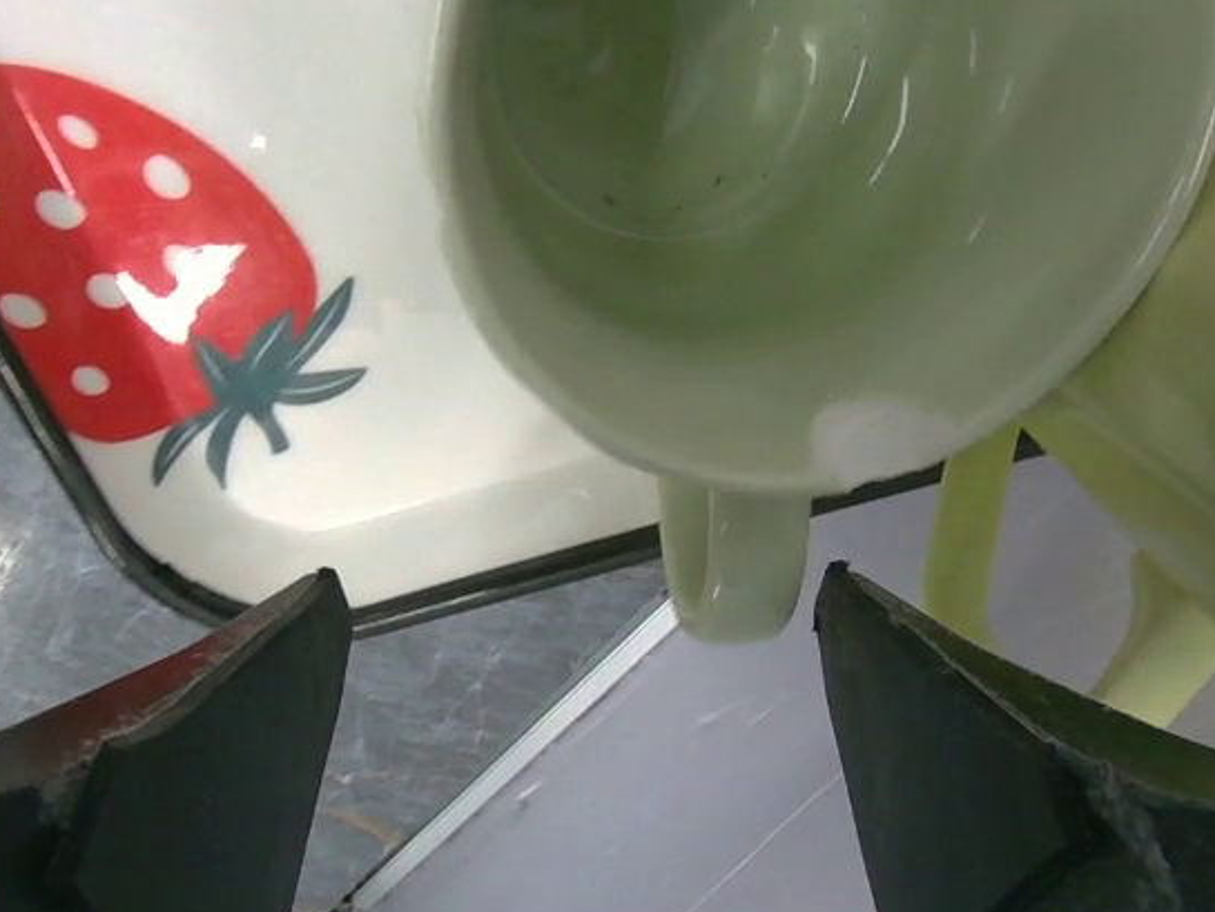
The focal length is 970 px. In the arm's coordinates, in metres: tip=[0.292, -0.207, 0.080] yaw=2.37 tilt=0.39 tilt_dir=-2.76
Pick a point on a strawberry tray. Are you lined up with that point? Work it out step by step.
Strawberry tray: pixel (208, 76)
Going straight down, the gripper lands at: (530, 398)
Offset right in the picture: about -0.055 m
Offset up in the picture: about 0.067 m
Picture right, in the arm's axes = (cos(yaw), sin(yaw)) = (cos(2.37), sin(2.37)) = (-0.717, 0.697)
Picture up, in the arm's axes = (-sin(yaw), cos(yaw)) = (-0.697, -0.717)
Move = offset right * picture right + offset up * picture up = -0.055 * (-0.717, 0.697) + 0.067 * (-0.697, -0.717) = (-0.007, -0.086) m
Goal = tip + move = (0.292, -0.207) + (-0.007, -0.086) = (0.285, -0.293) m
Distance to move = sqrt((-0.007)^2 + (-0.086)^2) = 0.086 m
Lined up (within 0.02 m)? 0.086 >= 0.02, so no
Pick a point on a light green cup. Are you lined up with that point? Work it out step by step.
Light green cup: pixel (810, 188)
Going straight down, the gripper lands at: (530, 398)
Offset right in the picture: about 0.051 m
Offset up in the picture: about 0.047 m
Picture right, in the arm's axes = (cos(yaw), sin(yaw)) = (cos(2.37), sin(2.37)) = (-0.717, 0.697)
Picture up, in the arm's axes = (-sin(yaw), cos(yaw)) = (-0.697, -0.717)
Move = offset right * picture right + offset up * picture up = 0.051 * (-0.717, 0.697) + 0.047 * (-0.697, -0.717) = (-0.069, 0.002) m
Goal = tip + move = (0.292, -0.207) + (-0.069, 0.002) = (0.223, -0.205) m
Distance to move = sqrt((-0.069)^2 + 0.002^2) = 0.069 m
Lined up (within 0.02 m)? 0.069 >= 0.02, so no
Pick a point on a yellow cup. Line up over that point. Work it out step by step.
Yellow cup: pixel (1189, 366)
Going straight down, the gripper lands at: (530, 398)
Offset right in the picture: about 0.066 m
Offset up in the picture: about 0.046 m
Picture right, in the arm's axes = (cos(yaw), sin(yaw)) = (cos(2.37), sin(2.37)) = (-0.717, 0.697)
Picture up, in the arm's axes = (-sin(yaw), cos(yaw)) = (-0.697, -0.717)
Move = offset right * picture right + offset up * picture up = 0.066 * (-0.717, 0.697) + 0.046 * (-0.697, -0.717) = (-0.079, 0.013) m
Goal = tip + move = (0.292, -0.207) + (-0.079, 0.013) = (0.213, -0.194) m
Distance to move = sqrt((-0.079)^2 + 0.013^2) = 0.080 m
Lined up before the move (within 0.02 m)? 0.080 >= 0.02, so no
